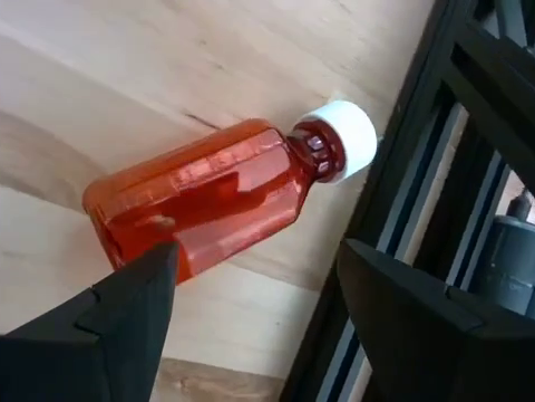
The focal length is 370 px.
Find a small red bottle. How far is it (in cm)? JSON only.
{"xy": [214, 195], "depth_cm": 12.5}
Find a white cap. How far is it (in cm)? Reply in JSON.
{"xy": [340, 113], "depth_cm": 14.5}
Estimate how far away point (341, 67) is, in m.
0.163
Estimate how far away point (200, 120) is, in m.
0.141
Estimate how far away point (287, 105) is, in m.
0.155
